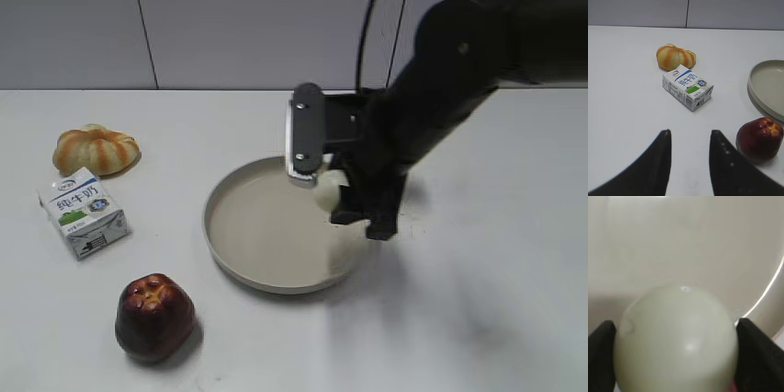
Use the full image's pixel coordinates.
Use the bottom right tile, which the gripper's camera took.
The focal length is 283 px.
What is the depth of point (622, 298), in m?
0.197
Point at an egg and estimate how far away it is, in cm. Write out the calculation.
Location: (675, 356)
Endpoints: (614, 348), (736, 366)
Size in the image = √((736 - 614)² + (366 - 348)²) = 123 px
Actual size ≈ 4.5 cm
Depth = focal length · actual size / size in the image = 283 · 4.5 / 123 = 10.4 cm
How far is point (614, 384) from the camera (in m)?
0.111
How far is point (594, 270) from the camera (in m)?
0.190
